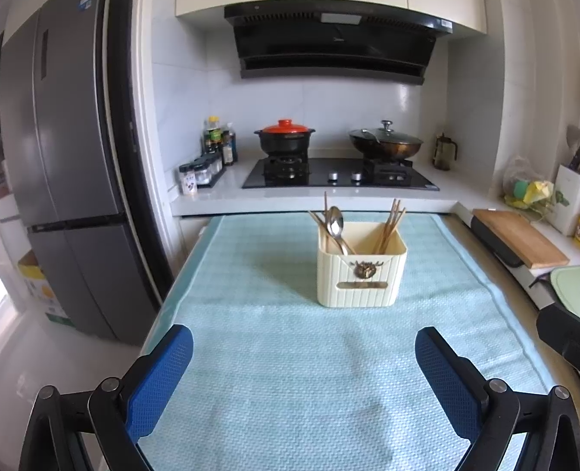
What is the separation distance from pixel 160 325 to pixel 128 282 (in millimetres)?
689

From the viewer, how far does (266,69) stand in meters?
1.070

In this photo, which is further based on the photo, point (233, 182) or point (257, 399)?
point (233, 182)

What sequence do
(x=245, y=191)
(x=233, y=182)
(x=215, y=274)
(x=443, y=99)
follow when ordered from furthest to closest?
(x=443, y=99) > (x=233, y=182) > (x=245, y=191) > (x=215, y=274)

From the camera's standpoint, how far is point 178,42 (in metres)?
0.784

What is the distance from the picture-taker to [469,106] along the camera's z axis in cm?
94.4

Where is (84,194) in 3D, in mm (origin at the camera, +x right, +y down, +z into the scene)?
(-809, -173, 808)

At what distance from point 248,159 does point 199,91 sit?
447 mm

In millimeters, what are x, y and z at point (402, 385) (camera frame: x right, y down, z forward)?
(177, 235, 345)

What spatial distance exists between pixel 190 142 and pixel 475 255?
3.780 ft

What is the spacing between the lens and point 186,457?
25.1 cm

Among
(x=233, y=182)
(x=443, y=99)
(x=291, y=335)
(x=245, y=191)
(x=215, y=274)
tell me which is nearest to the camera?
(x=291, y=335)

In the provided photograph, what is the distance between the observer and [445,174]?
1.117m

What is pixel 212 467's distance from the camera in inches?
9.53

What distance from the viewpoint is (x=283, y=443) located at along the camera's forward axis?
280mm

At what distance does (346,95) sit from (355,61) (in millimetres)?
206

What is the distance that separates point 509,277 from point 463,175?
0.729 metres

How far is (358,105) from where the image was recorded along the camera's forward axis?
48.18 inches

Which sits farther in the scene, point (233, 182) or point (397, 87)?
point (397, 87)

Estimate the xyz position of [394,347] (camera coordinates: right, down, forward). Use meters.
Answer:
(0.181, 0.193, 0.410)

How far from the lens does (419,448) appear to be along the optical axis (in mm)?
244

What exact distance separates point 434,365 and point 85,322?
1.796 meters

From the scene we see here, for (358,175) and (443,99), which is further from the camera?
(443,99)
